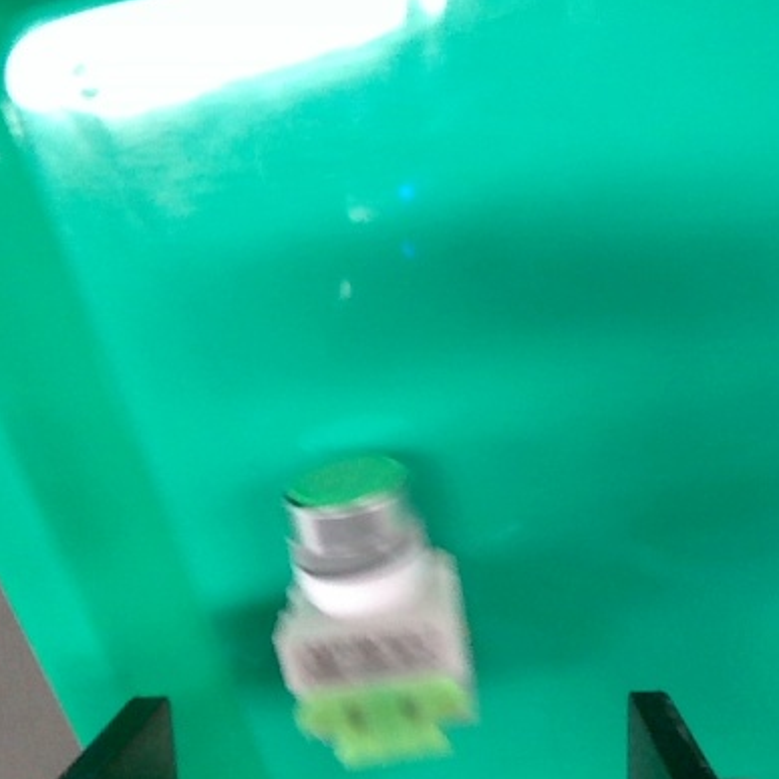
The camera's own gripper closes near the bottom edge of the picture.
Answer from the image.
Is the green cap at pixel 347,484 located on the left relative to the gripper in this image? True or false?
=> True.
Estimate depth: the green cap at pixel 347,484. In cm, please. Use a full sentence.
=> The camera sees the green cap at pixel 347,484 at a depth of 16.7 cm.
